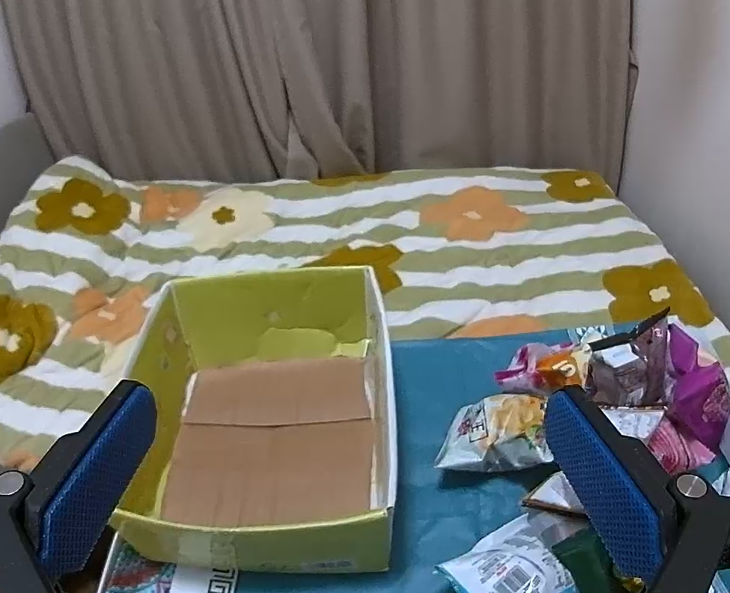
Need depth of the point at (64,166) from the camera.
About 1.36 metres.
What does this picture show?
A robot gripper is over a bed with a flowery, striped cover, where an open box sits beside a pile of colourful packets on a blue surface.
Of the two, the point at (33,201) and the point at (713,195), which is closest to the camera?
The point at (713,195), I think.
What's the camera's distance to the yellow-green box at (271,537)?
Roughly 0.33 metres.
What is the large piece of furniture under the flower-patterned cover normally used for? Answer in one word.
Sleeping
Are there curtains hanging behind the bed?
Yes, there are curtains hanging behind the bed.
